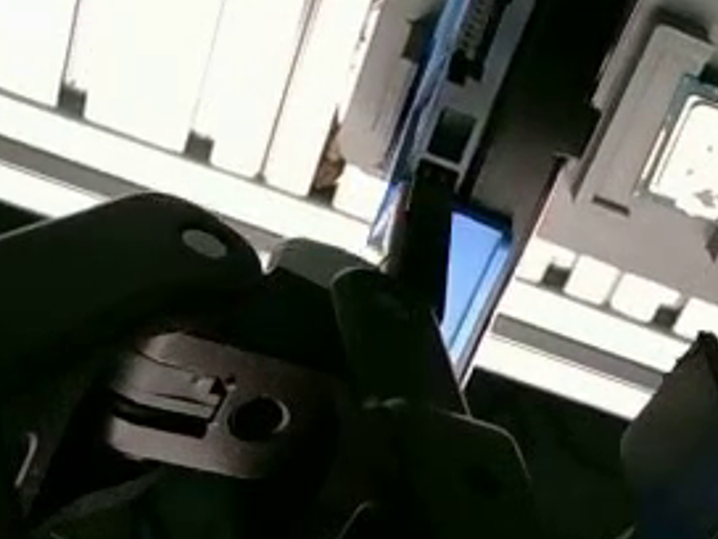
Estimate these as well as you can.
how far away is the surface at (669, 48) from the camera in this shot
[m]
approximately 0.286 m
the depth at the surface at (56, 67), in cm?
approximately 33.0 cm
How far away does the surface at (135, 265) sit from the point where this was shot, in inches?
approximately 4.0 in
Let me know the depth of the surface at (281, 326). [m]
approximately 0.110 m
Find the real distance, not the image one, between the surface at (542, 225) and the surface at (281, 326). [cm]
approximately 22.4 cm
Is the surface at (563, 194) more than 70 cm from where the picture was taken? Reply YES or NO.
NO
